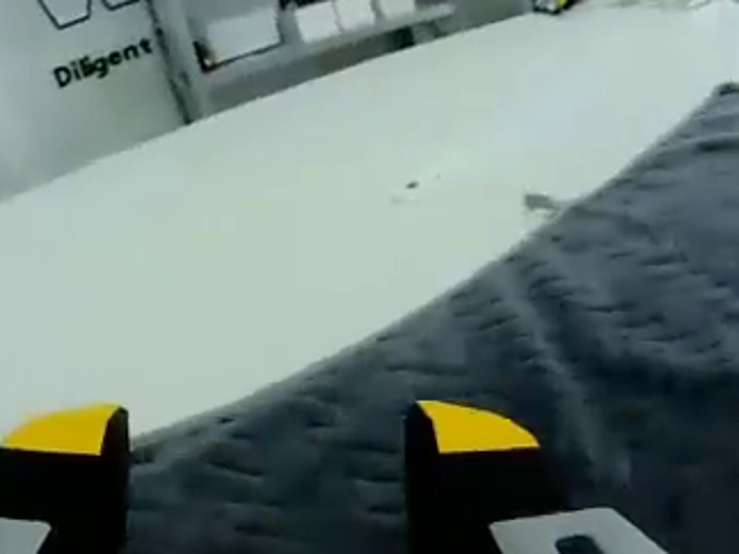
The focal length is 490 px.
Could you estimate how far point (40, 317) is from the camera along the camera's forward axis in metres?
0.331

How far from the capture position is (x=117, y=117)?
2.127 metres

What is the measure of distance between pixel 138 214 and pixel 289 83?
2.176 meters

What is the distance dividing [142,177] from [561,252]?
0.559 metres

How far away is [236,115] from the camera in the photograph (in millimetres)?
805

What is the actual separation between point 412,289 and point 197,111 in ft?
7.077

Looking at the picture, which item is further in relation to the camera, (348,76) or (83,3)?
(83,3)

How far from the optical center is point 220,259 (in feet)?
1.181

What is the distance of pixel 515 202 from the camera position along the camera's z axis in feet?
1.127

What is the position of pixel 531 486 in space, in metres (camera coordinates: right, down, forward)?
(0.033, 0.041, 0.085)

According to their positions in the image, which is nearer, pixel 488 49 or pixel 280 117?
pixel 280 117

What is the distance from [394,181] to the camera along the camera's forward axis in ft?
1.367

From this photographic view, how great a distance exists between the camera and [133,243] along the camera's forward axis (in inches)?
16.56

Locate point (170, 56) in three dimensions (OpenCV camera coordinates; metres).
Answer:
(-0.979, -1.105, 2.106)

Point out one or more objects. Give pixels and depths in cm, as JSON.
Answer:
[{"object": "dark grey towel", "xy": [666, 360], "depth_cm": 18.7}, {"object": "white table", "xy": [277, 246], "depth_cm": 36.3}]

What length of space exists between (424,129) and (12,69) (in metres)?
2.277

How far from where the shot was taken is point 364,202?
39.5 centimetres

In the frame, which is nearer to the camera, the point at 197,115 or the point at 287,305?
the point at 287,305
